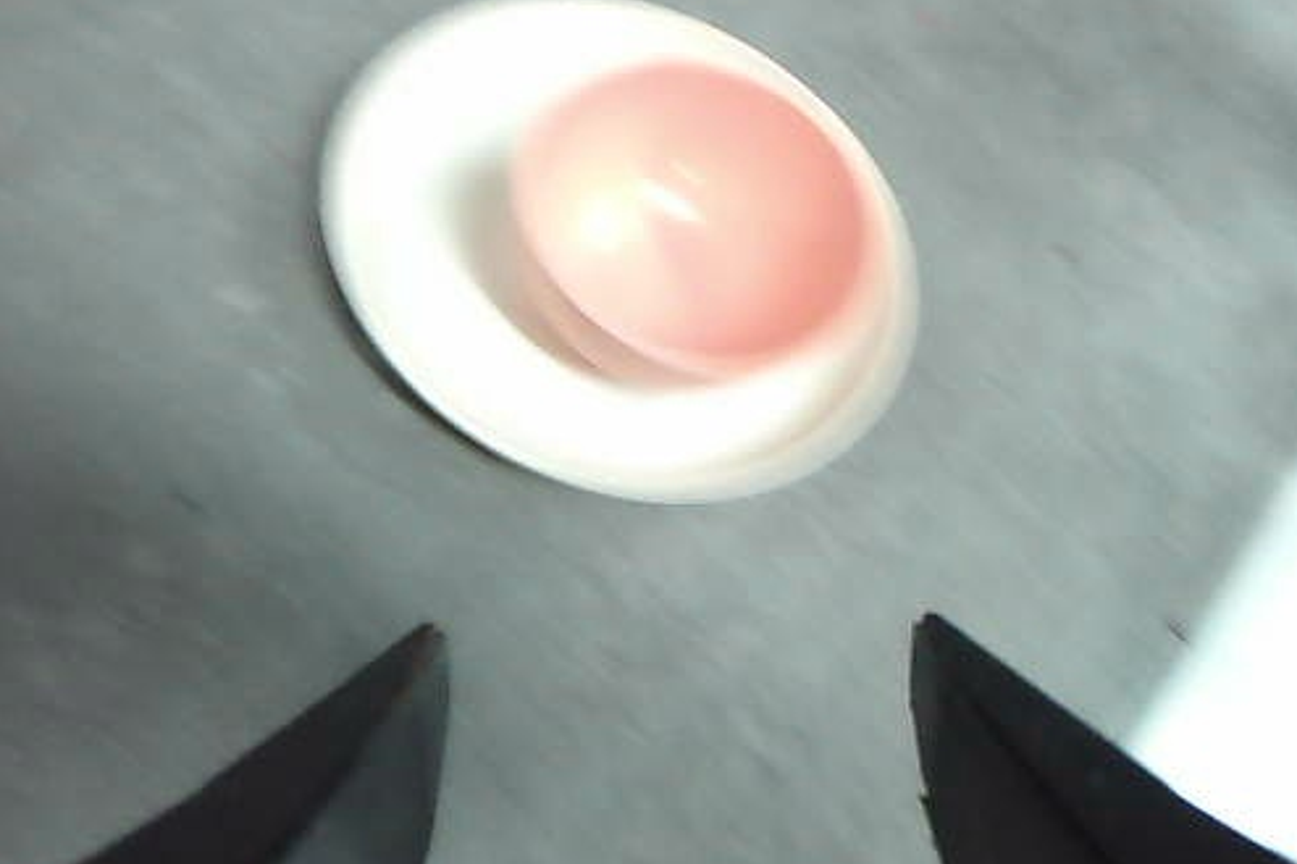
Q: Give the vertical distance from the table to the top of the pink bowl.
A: 2.2 inches
